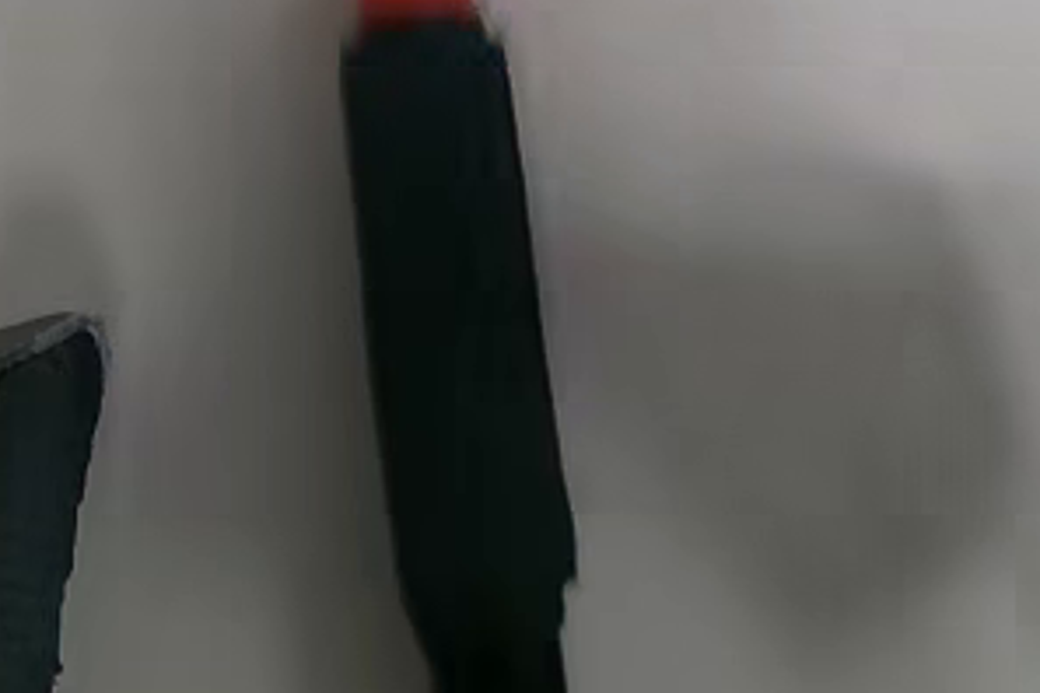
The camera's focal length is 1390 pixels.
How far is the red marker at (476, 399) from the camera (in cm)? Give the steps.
Actual size ≈ 1.3 cm
Edges: (376, 413), (546, 390)
Apparent size = sqrt((546 - 376)^2 + (413 - 390)^2) = 172 px
Distance from the camera = focal length * actual size / apparent size = 1390 * 1.3 / 172 = 10.5 cm
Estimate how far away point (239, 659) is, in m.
0.10
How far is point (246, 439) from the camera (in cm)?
10.1
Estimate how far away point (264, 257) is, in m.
0.10
